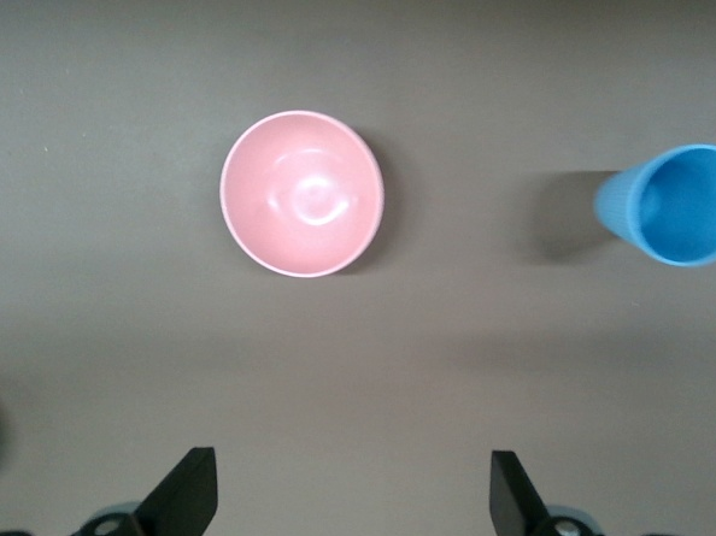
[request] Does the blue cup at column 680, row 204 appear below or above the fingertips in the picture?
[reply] above
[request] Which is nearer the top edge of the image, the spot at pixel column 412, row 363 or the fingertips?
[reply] the spot at pixel column 412, row 363
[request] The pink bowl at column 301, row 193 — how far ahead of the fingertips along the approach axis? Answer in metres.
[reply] 0.277 m
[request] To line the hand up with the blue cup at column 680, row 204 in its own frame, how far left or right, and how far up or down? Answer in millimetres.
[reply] 257 mm right; 106 mm up
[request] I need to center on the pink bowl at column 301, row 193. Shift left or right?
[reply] left
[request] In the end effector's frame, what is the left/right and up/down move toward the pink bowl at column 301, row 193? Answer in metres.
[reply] 0.066 m left; 0.118 m up
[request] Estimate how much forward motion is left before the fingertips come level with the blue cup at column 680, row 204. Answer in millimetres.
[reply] 234 mm
